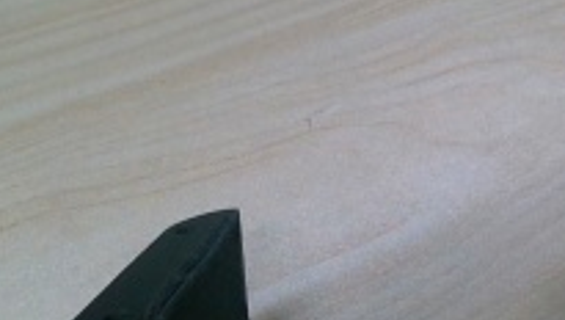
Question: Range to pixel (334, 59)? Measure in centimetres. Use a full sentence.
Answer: Relative to the camera, pixel (334, 59) sits at a depth of 14.3 cm.

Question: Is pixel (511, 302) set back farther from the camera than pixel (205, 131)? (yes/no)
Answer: No

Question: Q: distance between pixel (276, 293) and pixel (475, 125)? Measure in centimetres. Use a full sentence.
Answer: Measured in 3D, the distance from pixel (276, 293) to pixel (475, 125) is 5.6 cm.

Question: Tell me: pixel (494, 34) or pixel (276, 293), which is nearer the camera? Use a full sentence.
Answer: In the comparison between pixel (494, 34) and pixel (276, 293), the closer to the camera is pixel (276, 293).

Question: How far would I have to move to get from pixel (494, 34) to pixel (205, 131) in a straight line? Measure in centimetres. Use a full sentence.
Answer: The distance from pixel (494, 34) to pixel (205, 131) is 7.2 cm.

